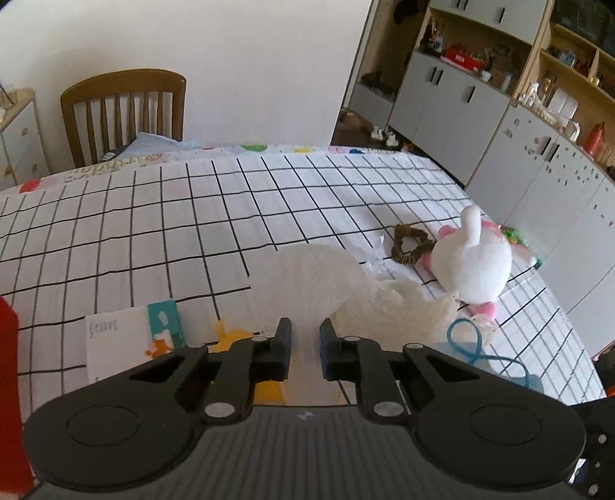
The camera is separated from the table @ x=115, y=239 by 26 cm.
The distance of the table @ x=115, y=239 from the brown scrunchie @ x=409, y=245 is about 35 cm.
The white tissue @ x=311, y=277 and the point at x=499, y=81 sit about 230 cm from each other.
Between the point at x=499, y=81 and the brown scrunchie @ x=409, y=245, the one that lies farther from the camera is the point at x=499, y=81.
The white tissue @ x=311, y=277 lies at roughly 17 cm from the camera.
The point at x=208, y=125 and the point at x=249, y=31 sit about 41 cm from each other.
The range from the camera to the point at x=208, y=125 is 101 cm.
